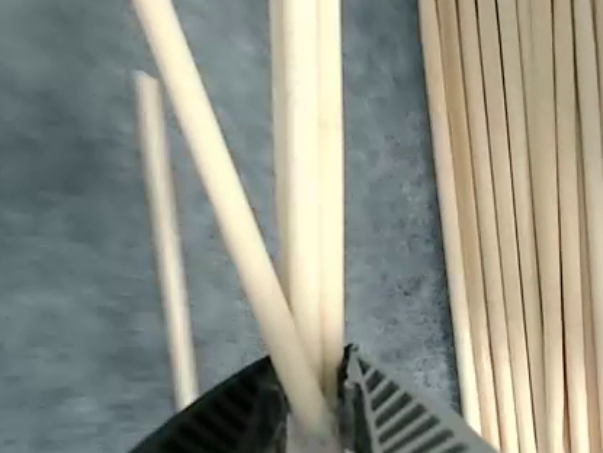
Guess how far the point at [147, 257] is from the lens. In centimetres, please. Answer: 23
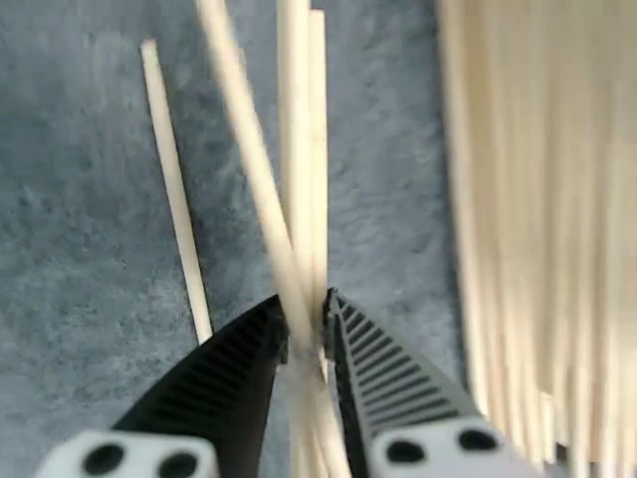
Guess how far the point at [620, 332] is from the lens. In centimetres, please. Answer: 15
